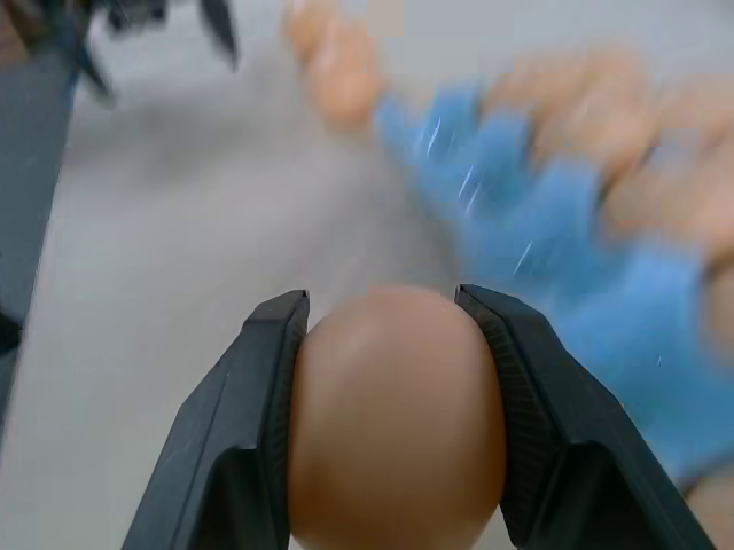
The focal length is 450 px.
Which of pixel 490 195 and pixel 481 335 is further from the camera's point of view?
pixel 490 195

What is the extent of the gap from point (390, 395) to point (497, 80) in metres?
0.19

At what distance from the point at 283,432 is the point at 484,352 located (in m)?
0.03

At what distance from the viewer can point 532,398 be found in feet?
0.20

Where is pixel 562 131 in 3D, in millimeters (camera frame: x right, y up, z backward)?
(80, 57, -180)

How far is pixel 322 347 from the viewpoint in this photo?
74 mm

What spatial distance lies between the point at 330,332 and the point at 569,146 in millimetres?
145

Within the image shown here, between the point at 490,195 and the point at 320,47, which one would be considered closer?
the point at 490,195

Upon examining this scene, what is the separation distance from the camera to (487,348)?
0.251 feet

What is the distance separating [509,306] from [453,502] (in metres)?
0.03

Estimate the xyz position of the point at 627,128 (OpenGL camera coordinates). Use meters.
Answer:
(0.101, 0.055, -0.171)

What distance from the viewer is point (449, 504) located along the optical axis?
64mm

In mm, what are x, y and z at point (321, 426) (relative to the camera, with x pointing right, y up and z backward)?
(-6, -22, -66)

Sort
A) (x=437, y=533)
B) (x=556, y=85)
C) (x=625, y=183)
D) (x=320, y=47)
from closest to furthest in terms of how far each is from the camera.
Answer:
1. (x=437, y=533)
2. (x=625, y=183)
3. (x=556, y=85)
4. (x=320, y=47)

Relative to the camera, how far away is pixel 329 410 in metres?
0.07

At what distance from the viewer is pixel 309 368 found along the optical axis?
0.07m

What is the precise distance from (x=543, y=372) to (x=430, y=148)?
0.17 m

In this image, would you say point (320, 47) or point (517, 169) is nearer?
point (517, 169)

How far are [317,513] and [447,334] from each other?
0.03 meters

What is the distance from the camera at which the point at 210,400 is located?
0.204ft

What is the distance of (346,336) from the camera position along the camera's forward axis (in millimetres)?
74

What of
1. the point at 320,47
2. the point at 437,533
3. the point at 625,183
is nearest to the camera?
the point at 437,533

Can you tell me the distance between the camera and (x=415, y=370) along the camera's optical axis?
0.07 meters
